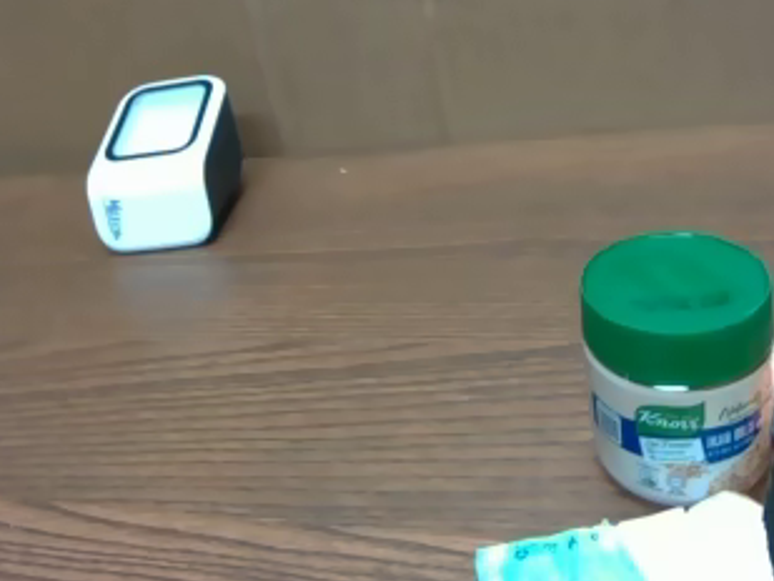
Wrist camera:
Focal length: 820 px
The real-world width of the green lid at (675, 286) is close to 0.06m.
